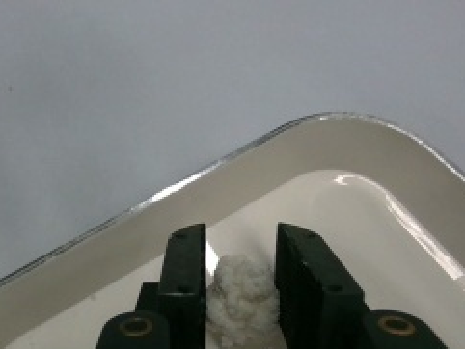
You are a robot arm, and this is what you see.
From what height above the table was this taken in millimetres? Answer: 113
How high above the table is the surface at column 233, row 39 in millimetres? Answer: 0
